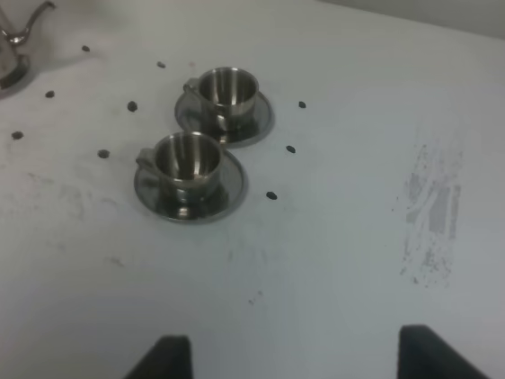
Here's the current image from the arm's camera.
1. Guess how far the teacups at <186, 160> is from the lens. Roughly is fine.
around 18 in
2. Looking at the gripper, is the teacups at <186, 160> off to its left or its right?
left
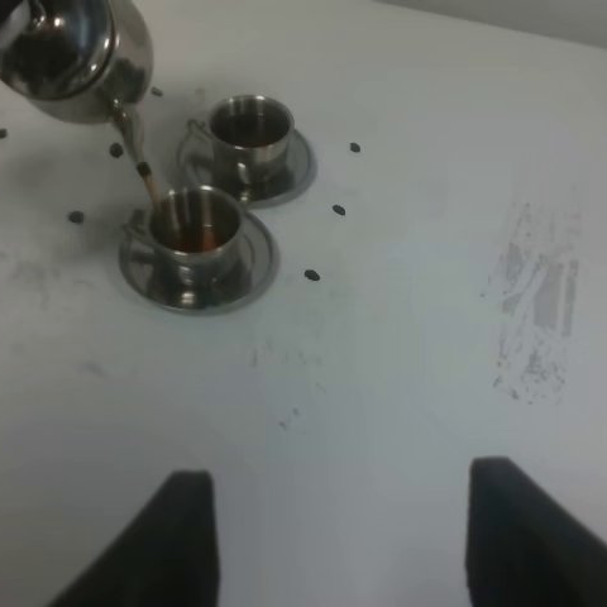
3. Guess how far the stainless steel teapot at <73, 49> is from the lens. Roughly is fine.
around 14 in
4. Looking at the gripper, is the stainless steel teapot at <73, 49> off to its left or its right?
left
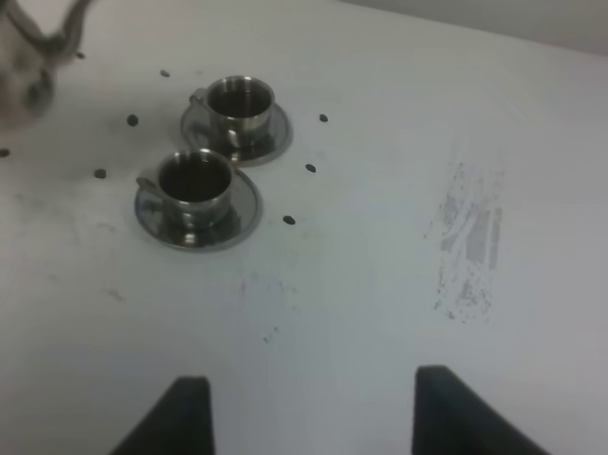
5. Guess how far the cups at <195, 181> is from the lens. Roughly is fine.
around 18 in
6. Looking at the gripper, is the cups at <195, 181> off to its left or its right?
left
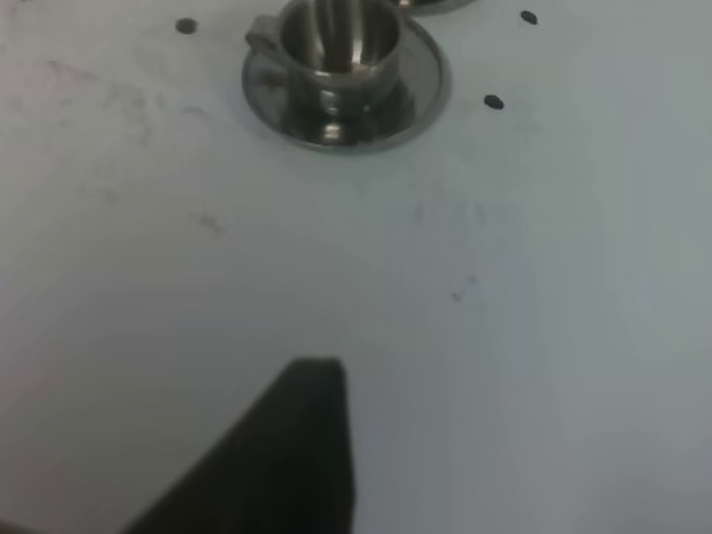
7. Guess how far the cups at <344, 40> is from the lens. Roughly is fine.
around 18 in
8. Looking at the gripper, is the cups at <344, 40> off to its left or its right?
left
